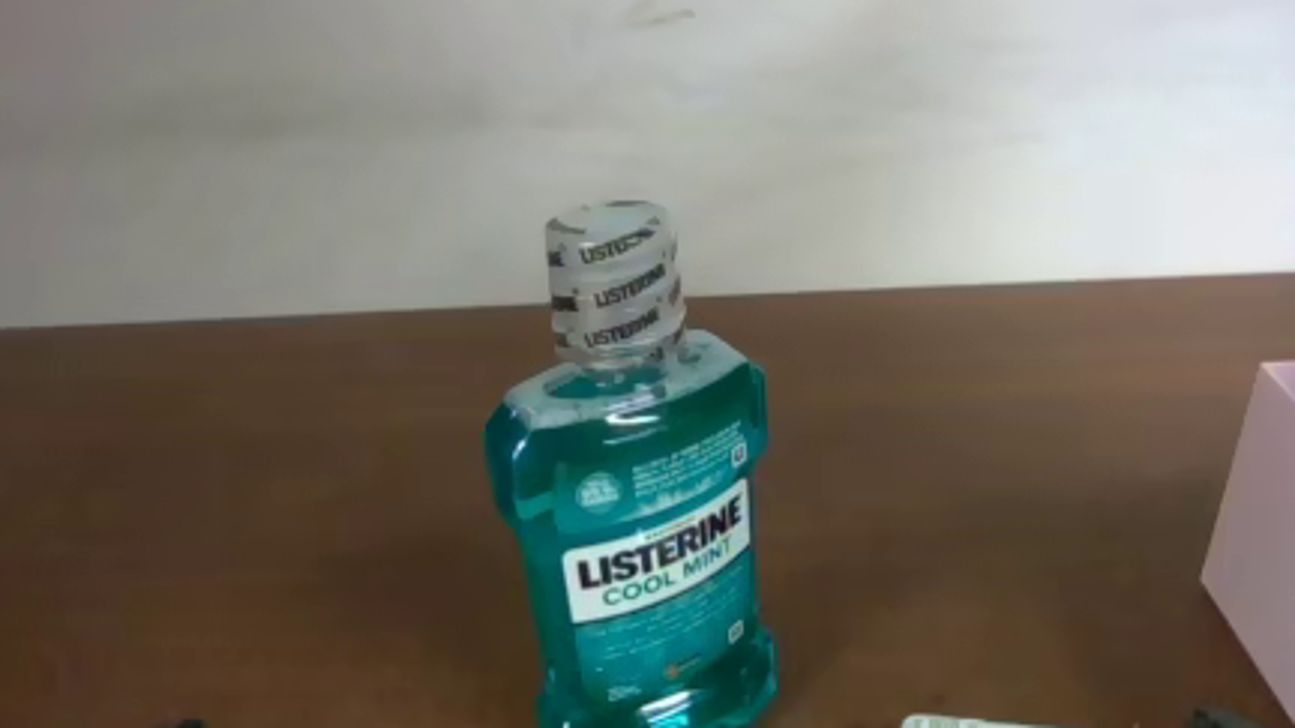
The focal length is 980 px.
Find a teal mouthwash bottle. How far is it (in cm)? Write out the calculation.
Position in the image: (631, 429)
Edge pixels: (497, 507), (751, 486)
Span in pixels = √((751 − 497)² + (507 − 486)²) = 255 px
Real span ≈ 6.8 cm
Depth = focal length × real span / span in pixels = 980 × 6.8 / 255 = 26.1 cm
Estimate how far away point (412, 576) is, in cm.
39.6
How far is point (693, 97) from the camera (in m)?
0.56
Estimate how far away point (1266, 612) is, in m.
0.32
